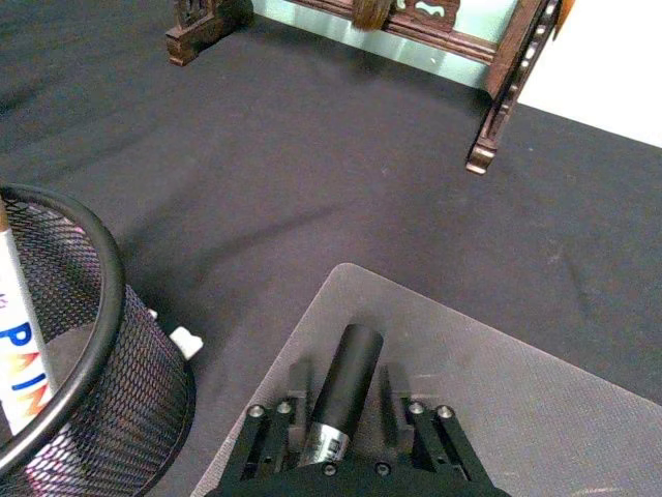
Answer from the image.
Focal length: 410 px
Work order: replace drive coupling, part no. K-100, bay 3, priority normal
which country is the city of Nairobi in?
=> Nairobi is in Kenya.
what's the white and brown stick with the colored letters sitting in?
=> a black mesh container
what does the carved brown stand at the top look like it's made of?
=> dark wood
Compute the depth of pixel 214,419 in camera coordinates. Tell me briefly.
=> Somewhere near 6.8 inches.
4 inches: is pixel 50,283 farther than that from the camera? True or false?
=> True.
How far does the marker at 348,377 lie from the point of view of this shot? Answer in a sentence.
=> It's about 6.7 inches away.
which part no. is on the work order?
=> The part number is K-100.
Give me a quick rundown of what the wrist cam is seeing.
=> The gripper is at the bottom of the frame, with a black cylindrical object with a silvery end between its fingers, over a grey mat. A black mesh container with a pen-like item in it is on the left. Carved dark brown legs of some stand or frame show at the top, all on a dark surface.
